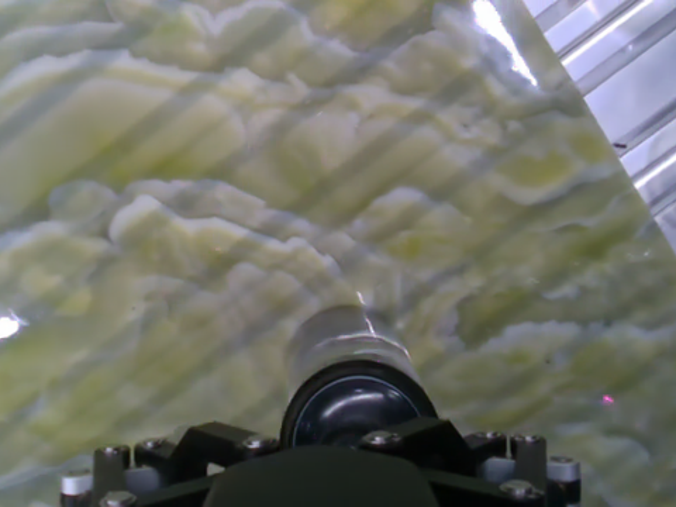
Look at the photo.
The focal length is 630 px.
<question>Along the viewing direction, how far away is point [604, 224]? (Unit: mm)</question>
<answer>352 millimetres</answer>
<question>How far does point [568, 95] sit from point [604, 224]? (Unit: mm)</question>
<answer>74 millimetres</answer>
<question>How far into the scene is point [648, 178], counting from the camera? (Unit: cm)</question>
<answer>34.9 centimetres</answer>
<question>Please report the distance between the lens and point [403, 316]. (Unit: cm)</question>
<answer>35.5 centimetres</answer>
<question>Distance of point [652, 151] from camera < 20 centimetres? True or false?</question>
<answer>false</answer>
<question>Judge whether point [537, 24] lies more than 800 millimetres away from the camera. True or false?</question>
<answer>false</answer>
